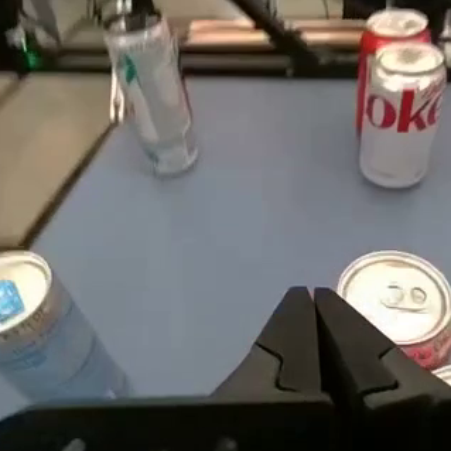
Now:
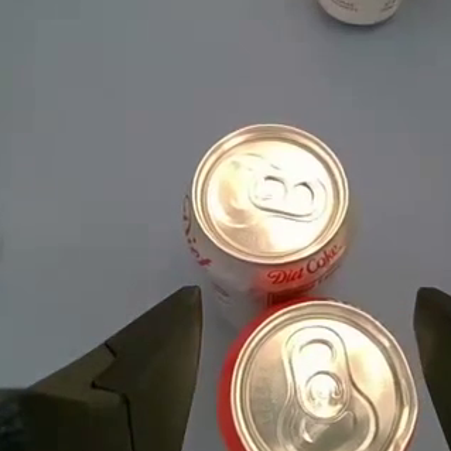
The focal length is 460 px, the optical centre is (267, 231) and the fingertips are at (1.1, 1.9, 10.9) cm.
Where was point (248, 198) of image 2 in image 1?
[379, 301]
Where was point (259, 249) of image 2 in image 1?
[397, 335]
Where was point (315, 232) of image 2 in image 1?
[434, 320]
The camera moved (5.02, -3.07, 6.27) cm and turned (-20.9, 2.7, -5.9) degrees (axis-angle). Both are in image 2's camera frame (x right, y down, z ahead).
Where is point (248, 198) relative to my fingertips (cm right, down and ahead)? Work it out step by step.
In image 1: (379, 301)
Lens distortion: small
With the camera's turn undone = (379, 301) rotated by (20.9, -2.7, 5.9) degrees = (358, 142)
Disparity in x = 358 − 248 = 110 px
Pixels from centre = 358 − 267 = 91 px
Depth = (focal length × move right − pixels from centre × move ahead) / disparity = (460 × 5.02 − 91 × 6.27) / 110 = (2309.2 − 570.57) / 110 = 1738.63 / 110 = 15.8 cm
Right of the camera = (x − centre x) × depth / focal length = (248 − 267) × 15.8 / 460 = -0.7 cm
Down from the camera = (y − centre y) × depth / focal length = (198 − 231) × 15.8 / 460 = -1.1 cm
From the fingertips = (right, down, depth) − fingertips = (-0.7, -1.1, 15.8) − (1.1, 1.9, 10.9) = (-1.8, -3.0, 4.9) cm
Is that point where the fingertips would close? no
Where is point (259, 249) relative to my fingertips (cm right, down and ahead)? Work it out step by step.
In image 1: (397, 335)
Lens distortion: small
With the camera's turn undone = (397, 335) rotated by (20.9, -2.7, 5.9) degrees = (369, 176)
Disparity in x = 369 − 259 = 110 px
Pixels from centre = 369 − 267 = 102 px
Depth = (focal length × move right − pixels from centre × move ahead) / disparity = (460 × 5.02 − 102 × 6.27) / 110 = (2309.2 − 639.54) / 110 = 1669.66 / 110 = 15.2 cm
Right of the camera = (x − centre x) × depth / focal length = (259 − 267) × 15.2 / 460 = -0.3 cm
Down from the camera = (y − centre y) × depth / focal length = (249 − 231) × 15.2 / 460 = 0.6 cm
From the fingertips = (right, down, depth) − fingertips = (-0.3, 0.6, 15.2) − (1.1, 1.9, 10.9) = (-1.4, -1.3, 4.3) cm
Is that point where the fingertips would close? no
